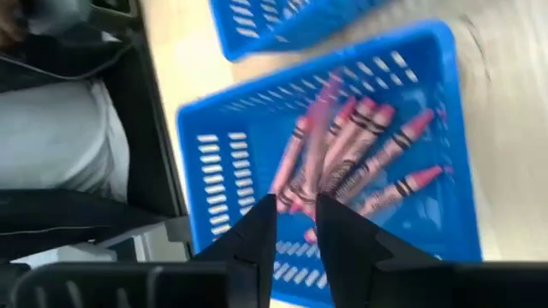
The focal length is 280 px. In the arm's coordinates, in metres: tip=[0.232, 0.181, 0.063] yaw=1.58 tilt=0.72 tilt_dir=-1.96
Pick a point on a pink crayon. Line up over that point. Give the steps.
Pink crayon: at (383, 198)
Where the gripper would land: (359, 180)
Gap right in the image ≈ 0.013 m
Gap up in the image ≈ -0.008 m
Image right, in the arm's axes = (cos(yaw), sin(yaw)) = (cos(1.58), sin(1.58)) = (-0.009, 1.000)
Image up, in the arm's axes = (-sin(yaw), cos(yaw)) = (-1.000, -0.009)
Move = gap right × image right + gap up × image up = 0.013 × (-0.009, 1.000) + (-0.008) × (-1.000, -0.009) = (0.008, 0.013) m
Target = tip + move = (0.232, 0.181) + (0.008, 0.013) = (0.240, 0.194) m
Distance to move = √(0.008² + 0.013²) = 0.015 m
Lined up to begin with (within 0.02 m)? 0.015 < 0.02, so yes
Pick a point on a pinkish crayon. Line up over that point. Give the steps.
Pinkish crayon: at (366, 139)
Where the gripper would land: (359, 180)
Gap right in the image ≈ 0.004 m
Gap up in the image ≈ 0.023 m
Image right, in the arm's axes = (cos(yaw), sin(yaw)) = (cos(1.58), sin(1.58)) = (-0.009, 1.000)
Image up, in the arm's axes = (-sin(yaw), cos(yaw)) = (-1.000, -0.009)
Move = gap right × image right + gap up × image up = 0.004 × (-0.009, 1.000) + 0.023 × (-1.000, -0.009) = (-0.023, 0.004) m
Target = tip + move = (0.232, 0.181) + (-0.023, 0.004) = (0.209, 0.185) m
Distance to move = √((-0.023)² + 0.004²) = 0.023 m
Lined up to begin with (within 0.02 m)? 0.023 ≥ 0.02, so no
